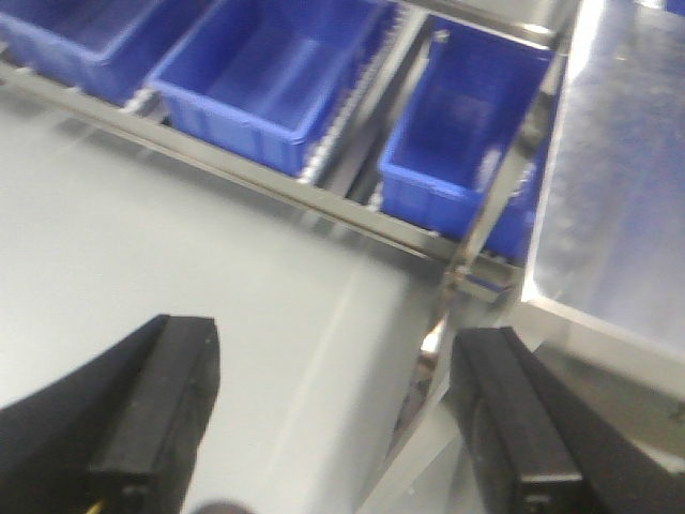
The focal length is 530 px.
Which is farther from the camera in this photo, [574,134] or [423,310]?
[423,310]

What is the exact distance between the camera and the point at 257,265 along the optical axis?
1211mm

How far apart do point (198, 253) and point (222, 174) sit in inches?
7.40

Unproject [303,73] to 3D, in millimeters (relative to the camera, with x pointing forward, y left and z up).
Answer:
(1251, 61, 368)

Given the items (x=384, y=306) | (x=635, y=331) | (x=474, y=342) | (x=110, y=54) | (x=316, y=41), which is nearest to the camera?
(x=474, y=342)

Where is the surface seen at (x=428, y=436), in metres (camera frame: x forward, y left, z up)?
(0.543, -0.101, -0.210)

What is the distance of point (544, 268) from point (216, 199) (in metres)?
1.03

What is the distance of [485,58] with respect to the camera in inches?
47.43

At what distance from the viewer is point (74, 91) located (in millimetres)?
1169

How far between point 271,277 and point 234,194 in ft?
0.84

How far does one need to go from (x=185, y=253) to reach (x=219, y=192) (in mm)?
196

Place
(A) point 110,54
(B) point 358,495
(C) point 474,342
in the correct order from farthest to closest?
(A) point 110,54
(B) point 358,495
(C) point 474,342

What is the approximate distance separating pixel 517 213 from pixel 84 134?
1065mm

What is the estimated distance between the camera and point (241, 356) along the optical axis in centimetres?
107.8

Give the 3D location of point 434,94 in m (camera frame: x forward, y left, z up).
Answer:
(1.283, -0.251, 0.326)

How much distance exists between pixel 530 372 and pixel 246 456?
3.162ft

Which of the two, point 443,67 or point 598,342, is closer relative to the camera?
point 598,342

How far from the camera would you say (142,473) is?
0.08 metres

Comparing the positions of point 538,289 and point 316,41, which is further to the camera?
point 316,41

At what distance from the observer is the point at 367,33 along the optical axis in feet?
3.80

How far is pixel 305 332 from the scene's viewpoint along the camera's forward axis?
1130 mm

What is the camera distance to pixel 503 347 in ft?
0.38

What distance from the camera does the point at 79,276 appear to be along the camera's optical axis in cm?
112.7
